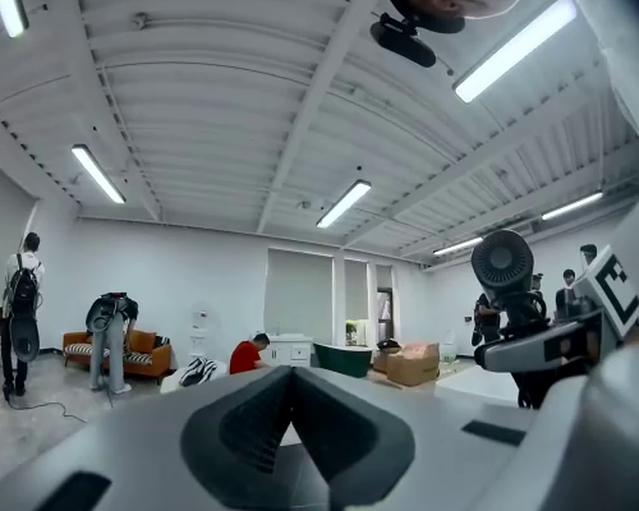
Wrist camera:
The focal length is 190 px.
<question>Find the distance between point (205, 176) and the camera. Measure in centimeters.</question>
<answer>About 219.2 centimeters.</answer>
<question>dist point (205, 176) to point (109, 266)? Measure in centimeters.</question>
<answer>Around 253.6 centimeters.</answer>
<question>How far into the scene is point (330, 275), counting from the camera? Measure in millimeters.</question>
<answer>I'd estimate 4135 millimeters.</answer>
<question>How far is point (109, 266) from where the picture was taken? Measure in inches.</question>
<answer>88.4 inches.</answer>
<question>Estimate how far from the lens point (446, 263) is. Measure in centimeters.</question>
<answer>493.2 centimeters or so.</answer>
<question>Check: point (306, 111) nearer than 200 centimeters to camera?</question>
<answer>Yes</answer>
